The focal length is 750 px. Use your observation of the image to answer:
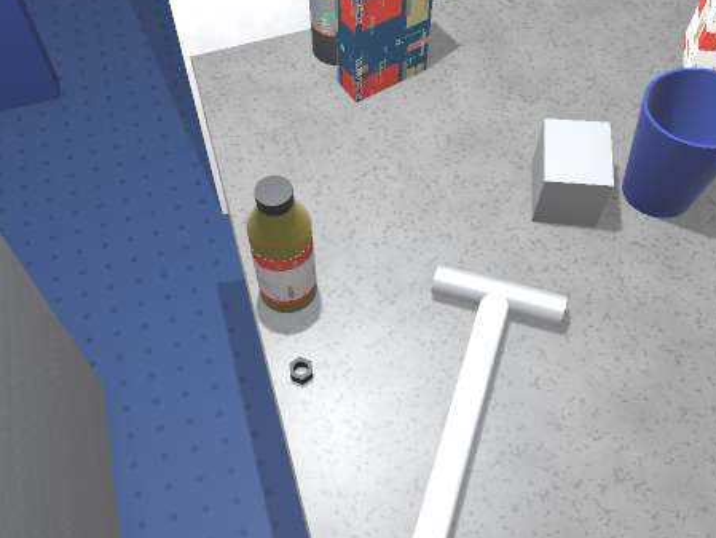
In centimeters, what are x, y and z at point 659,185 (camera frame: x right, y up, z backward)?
(26.0, 7.1, -69.3)

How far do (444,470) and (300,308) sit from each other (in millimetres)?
195

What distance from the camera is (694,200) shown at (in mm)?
715

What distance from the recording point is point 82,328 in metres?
1.50

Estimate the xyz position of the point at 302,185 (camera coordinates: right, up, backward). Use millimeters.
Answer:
(-58, 83, -758)

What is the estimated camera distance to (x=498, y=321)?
0.64 m

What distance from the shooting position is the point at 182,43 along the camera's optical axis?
50.24 inches

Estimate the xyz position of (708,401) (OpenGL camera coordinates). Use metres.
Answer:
(0.278, -0.107, -0.630)

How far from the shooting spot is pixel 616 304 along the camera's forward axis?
0.68 metres

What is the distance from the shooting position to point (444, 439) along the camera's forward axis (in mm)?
588

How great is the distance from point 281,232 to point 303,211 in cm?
2.9

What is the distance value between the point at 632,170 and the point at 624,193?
37mm

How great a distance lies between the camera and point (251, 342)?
4.867 feet

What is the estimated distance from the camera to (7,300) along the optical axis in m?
0.97

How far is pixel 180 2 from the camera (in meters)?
1.21
